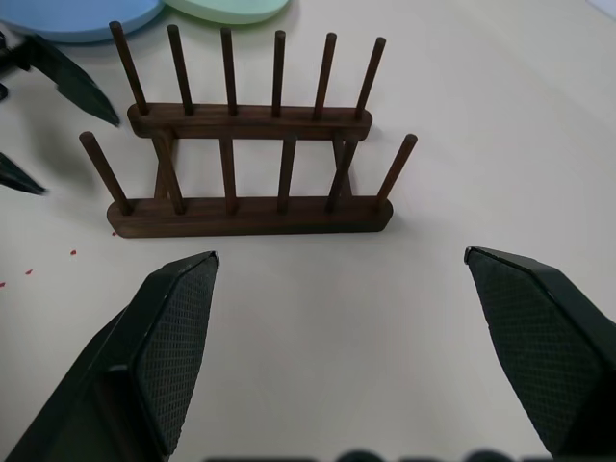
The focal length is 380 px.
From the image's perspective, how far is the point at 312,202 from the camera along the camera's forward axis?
0.935ft

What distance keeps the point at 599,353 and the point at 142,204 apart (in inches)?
10.33

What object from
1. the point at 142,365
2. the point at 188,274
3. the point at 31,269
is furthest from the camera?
the point at 31,269

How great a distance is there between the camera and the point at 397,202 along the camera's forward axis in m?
0.311

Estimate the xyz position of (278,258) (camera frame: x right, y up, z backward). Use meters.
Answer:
(-0.019, -0.020, -0.276)

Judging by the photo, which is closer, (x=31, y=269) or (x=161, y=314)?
(x=161, y=314)

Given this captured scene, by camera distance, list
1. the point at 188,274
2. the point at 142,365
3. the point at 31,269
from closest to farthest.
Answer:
the point at 142,365, the point at 188,274, the point at 31,269

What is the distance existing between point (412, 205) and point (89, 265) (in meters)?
0.245

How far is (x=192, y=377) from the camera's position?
0.083m

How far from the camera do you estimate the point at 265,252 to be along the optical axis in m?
0.278

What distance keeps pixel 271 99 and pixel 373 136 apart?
0.098 metres

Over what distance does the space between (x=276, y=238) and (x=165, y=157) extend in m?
0.098

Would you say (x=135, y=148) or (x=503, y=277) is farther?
(x=135, y=148)

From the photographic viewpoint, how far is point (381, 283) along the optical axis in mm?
271

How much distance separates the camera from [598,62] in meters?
0.457

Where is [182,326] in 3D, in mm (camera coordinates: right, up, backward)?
(-25, -19, -77)

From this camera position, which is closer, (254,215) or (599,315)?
(599,315)

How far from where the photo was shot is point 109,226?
0.274 meters

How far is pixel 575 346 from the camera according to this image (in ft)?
0.210

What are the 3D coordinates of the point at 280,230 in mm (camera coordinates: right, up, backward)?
(-17, 1, -281)

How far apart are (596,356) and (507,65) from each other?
46.8 cm

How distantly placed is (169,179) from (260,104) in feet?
0.485

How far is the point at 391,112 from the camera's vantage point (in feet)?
1.195
